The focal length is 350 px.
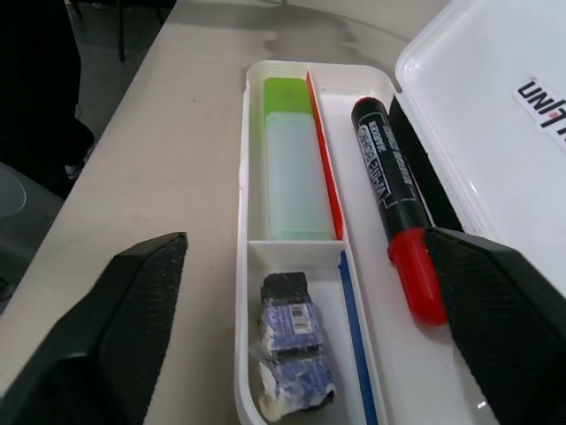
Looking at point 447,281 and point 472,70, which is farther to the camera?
point 472,70

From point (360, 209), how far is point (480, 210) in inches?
2.13

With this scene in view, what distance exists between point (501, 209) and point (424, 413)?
83mm

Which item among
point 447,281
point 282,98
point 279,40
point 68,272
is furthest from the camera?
point 279,40

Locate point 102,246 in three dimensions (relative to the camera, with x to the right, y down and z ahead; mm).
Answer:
(-75, 15, 149)

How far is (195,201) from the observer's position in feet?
0.56

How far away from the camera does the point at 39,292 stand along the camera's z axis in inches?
5.23

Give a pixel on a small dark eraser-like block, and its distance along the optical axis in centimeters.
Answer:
[292,355], 10.6 centimeters

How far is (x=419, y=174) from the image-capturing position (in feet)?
0.58

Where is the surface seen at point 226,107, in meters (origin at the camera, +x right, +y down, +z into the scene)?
(-0.032, -0.066, 0.221)

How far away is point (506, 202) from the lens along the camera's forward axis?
13.7cm

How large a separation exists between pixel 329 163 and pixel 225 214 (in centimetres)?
5.7

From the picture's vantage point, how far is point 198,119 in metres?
0.21

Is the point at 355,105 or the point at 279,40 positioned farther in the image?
the point at 279,40

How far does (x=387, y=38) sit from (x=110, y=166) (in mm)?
252

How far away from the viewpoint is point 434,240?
0.10m

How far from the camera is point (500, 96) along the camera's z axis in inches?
6.04

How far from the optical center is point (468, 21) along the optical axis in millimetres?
181
